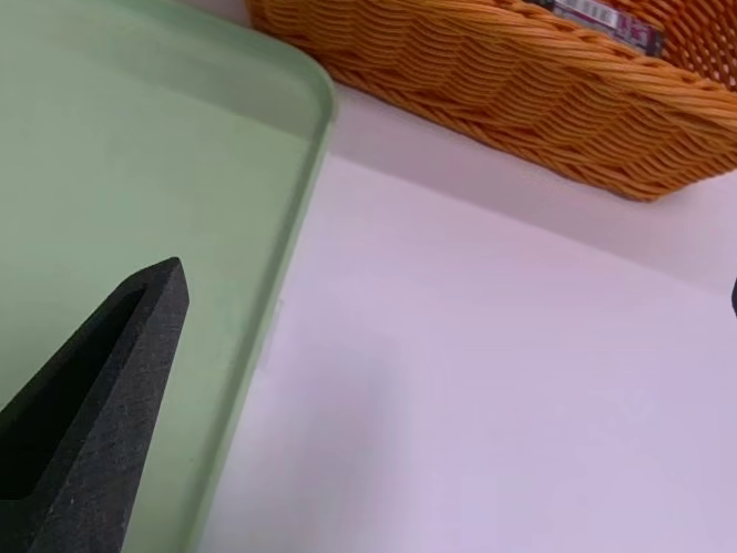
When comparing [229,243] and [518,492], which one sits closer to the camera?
[518,492]

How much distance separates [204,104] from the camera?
12.27 inches

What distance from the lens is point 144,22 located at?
32.8cm

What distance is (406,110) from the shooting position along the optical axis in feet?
1.15

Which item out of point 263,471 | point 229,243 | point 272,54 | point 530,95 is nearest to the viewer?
point 263,471

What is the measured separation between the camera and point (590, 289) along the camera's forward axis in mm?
320

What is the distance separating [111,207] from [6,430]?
0.20 meters

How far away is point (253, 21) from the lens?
0.34 metres

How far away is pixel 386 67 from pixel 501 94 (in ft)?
0.18

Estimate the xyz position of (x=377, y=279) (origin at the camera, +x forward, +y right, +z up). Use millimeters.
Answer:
(290, 4, -2)

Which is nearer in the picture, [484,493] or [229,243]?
[484,493]

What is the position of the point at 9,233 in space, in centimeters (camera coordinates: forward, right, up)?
(25.4, -12.4, 1.5)

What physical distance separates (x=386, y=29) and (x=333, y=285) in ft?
0.35

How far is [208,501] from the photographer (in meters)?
0.21

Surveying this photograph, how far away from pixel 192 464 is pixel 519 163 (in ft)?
0.71

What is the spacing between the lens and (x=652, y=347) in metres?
0.31

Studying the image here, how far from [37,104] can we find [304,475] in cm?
17.8

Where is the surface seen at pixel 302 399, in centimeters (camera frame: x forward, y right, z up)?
(25.2, -2.3, -4.3)

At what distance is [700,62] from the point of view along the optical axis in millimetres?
400

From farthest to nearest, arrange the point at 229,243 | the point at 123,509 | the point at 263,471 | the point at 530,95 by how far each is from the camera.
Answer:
the point at 530,95, the point at 229,243, the point at 263,471, the point at 123,509

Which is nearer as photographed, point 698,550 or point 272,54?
point 698,550

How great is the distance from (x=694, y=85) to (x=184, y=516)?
0.24 metres

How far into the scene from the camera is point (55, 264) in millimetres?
252
